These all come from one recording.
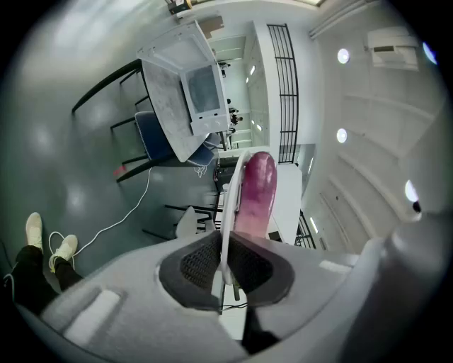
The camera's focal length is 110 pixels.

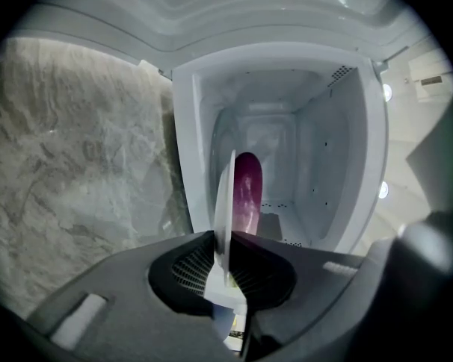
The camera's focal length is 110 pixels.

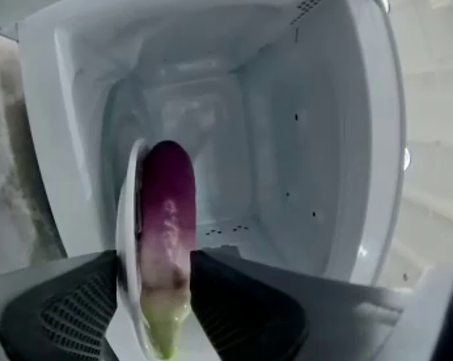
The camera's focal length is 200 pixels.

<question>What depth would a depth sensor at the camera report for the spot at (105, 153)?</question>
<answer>about 0.11 m</answer>
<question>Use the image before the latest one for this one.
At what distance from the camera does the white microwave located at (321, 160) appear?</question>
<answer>about 0.19 m</answer>
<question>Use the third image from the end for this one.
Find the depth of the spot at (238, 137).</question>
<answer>about 6.08 m</answer>
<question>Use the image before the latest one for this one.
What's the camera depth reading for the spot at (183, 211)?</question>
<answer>about 0.15 m</answer>
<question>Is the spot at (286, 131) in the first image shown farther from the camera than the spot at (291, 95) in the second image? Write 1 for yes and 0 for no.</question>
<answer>1</answer>
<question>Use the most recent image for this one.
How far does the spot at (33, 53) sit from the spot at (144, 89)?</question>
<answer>about 0.26 m</answer>
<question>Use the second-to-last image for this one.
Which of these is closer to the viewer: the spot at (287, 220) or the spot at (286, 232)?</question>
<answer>the spot at (286, 232)</answer>
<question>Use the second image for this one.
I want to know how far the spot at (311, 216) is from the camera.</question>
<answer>about 0.22 m</answer>
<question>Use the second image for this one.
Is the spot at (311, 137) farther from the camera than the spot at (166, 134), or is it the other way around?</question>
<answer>the spot at (311, 137)</answer>
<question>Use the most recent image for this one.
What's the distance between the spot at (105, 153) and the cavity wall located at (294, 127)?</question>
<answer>about 0.21 m</answer>
